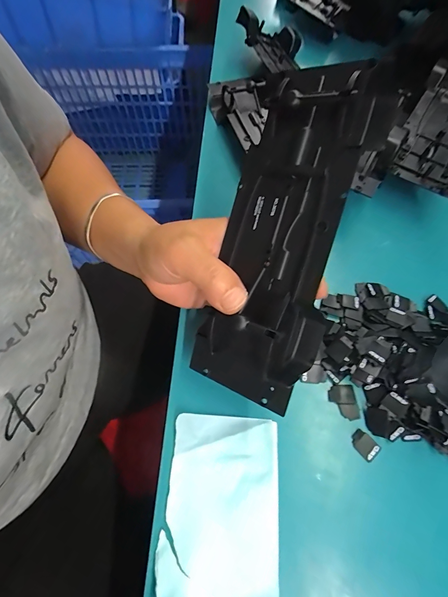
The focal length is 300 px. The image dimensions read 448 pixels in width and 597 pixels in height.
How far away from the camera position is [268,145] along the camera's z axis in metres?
0.180

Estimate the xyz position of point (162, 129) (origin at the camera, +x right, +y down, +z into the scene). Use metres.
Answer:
(-0.228, -0.632, 1.134)

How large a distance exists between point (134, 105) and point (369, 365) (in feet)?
3.841

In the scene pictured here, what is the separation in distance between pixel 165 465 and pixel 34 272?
0.150m

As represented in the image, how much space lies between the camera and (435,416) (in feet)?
0.651

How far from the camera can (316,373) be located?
228 mm

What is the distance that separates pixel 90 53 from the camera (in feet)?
2.985

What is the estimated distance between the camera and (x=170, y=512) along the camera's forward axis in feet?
0.621

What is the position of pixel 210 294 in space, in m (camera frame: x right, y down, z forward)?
(-0.008, -0.003, 0.174)

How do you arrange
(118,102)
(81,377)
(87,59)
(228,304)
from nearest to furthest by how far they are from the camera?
(228,304), (81,377), (87,59), (118,102)

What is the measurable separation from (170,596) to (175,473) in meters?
0.059

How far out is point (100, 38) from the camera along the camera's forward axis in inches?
34.94

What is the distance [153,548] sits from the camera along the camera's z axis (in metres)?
0.183

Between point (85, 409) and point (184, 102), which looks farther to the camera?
point (184, 102)

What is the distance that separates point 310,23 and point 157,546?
22.48 inches

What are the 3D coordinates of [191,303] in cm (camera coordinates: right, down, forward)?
(-2.5, 0.4, 23.4)

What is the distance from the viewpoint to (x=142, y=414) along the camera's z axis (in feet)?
1.525

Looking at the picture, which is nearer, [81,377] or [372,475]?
[372,475]

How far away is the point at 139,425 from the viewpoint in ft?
1.513

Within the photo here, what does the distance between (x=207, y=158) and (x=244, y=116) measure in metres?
0.057

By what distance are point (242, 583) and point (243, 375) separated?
11.6 centimetres

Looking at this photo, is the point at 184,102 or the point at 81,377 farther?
the point at 184,102

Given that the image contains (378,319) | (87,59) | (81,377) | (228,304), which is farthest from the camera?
(87,59)
